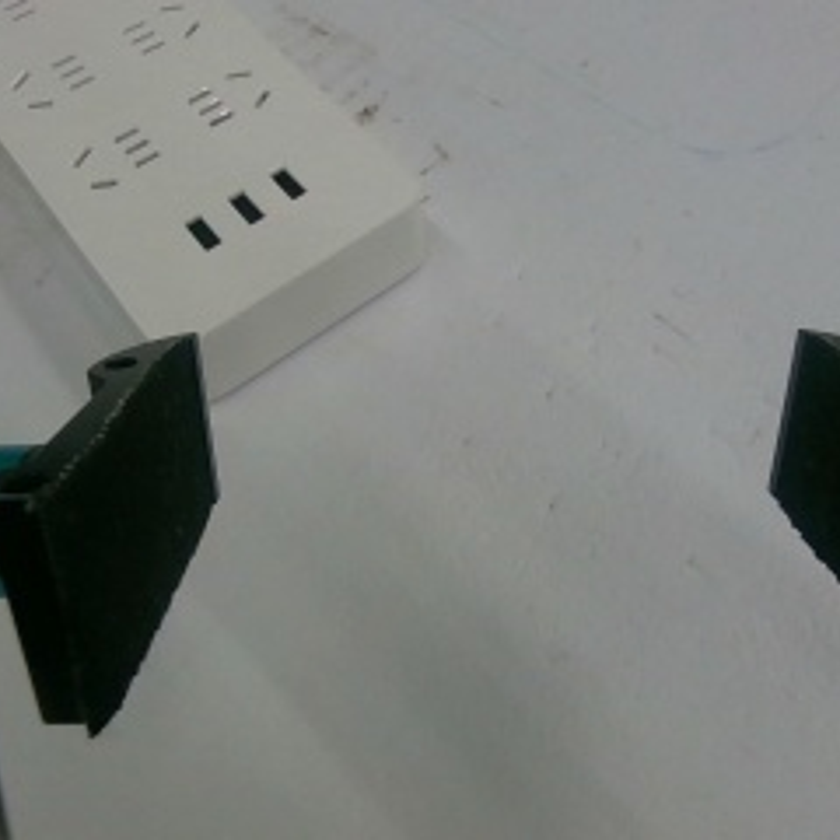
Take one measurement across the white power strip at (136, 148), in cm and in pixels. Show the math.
True size ≈ 8.4 cm
Opposite edges: (54, 210), (271, 49)
Size in the image = √((271 − 54)² + (210 − 49)²) = 270 px
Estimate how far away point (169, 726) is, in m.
0.177
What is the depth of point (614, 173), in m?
0.253
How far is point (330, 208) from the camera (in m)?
0.209
